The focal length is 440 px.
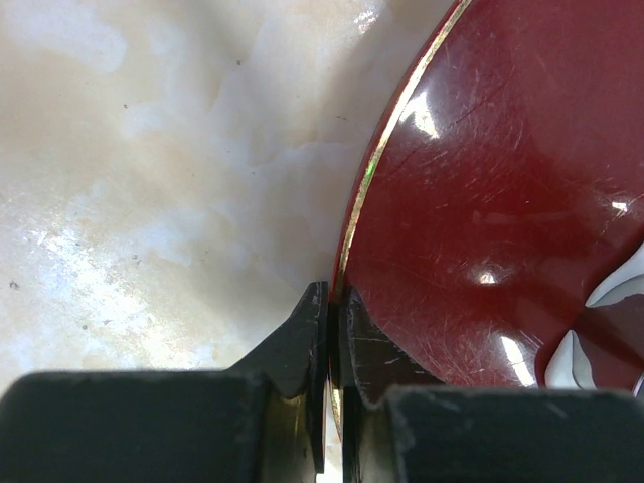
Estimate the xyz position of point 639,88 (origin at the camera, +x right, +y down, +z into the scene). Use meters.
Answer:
(0.113, -0.055, 0.151)

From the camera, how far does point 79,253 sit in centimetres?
12.6

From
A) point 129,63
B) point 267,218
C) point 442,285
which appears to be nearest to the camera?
point 129,63

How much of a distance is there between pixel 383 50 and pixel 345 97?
0.017 metres

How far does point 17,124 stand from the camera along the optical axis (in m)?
0.111

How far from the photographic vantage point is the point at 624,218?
0.564 feet

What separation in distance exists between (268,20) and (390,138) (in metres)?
0.049

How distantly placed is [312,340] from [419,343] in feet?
0.278

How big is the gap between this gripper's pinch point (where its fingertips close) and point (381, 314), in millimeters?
21

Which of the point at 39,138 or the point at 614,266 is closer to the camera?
the point at 39,138

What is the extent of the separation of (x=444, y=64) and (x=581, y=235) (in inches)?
3.62

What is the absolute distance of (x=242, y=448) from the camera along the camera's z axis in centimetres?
3.2

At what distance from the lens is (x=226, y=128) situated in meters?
0.124

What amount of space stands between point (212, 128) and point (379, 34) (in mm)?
55

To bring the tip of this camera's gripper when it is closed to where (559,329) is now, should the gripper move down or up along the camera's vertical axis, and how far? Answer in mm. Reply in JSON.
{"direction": "down", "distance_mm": 19}

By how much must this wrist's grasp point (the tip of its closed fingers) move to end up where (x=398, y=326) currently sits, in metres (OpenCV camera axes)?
(0.025, 0.012, 0.012)

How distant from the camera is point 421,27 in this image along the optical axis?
0.416 feet

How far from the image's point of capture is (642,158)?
0.163 meters

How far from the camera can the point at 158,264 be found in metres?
0.133

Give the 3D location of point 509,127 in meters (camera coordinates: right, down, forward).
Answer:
(0.063, -0.038, 0.144)

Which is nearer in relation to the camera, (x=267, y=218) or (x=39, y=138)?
(x=39, y=138)

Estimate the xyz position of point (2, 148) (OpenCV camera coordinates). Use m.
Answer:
(-0.082, -0.024, 0.112)

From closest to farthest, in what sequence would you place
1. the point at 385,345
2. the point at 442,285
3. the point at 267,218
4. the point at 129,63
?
1. the point at 385,345
2. the point at 129,63
3. the point at 267,218
4. the point at 442,285

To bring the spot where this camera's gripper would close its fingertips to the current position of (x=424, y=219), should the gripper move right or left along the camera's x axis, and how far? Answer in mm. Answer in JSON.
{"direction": "right", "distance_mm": 32}

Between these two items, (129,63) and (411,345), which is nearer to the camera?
(129,63)

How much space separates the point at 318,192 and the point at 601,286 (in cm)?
13.3

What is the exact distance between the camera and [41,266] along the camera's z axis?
0.410 ft
